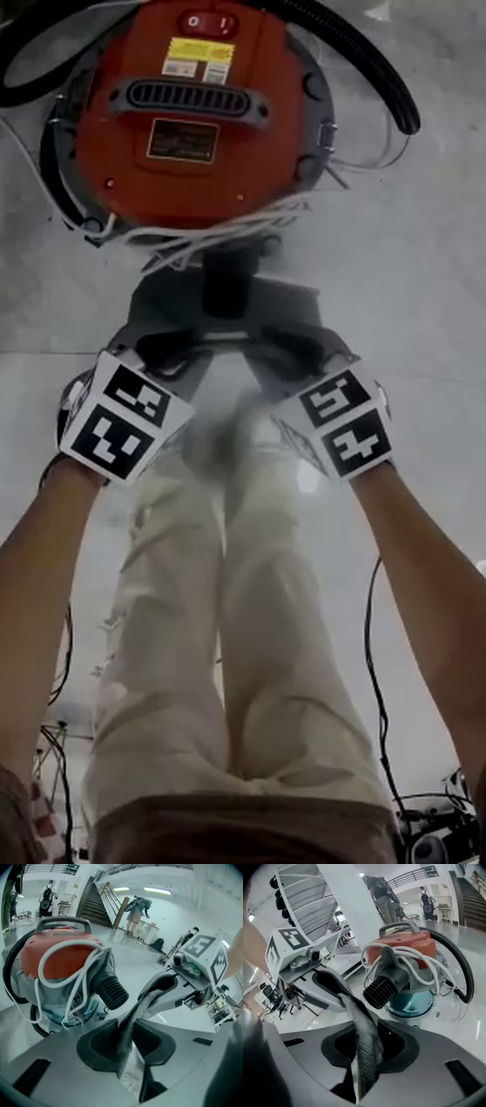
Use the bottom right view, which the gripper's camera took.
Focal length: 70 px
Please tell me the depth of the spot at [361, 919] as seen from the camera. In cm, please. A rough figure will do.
Depth: 49 centimeters.
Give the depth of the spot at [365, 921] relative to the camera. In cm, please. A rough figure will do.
Maybe 51 centimeters.
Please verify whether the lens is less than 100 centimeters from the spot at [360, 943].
Yep
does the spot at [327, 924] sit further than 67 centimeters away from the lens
Yep
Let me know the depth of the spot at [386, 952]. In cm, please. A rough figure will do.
Estimated at 12 centimeters.
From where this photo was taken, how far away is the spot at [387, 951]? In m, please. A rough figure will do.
The depth is 0.12 meters.
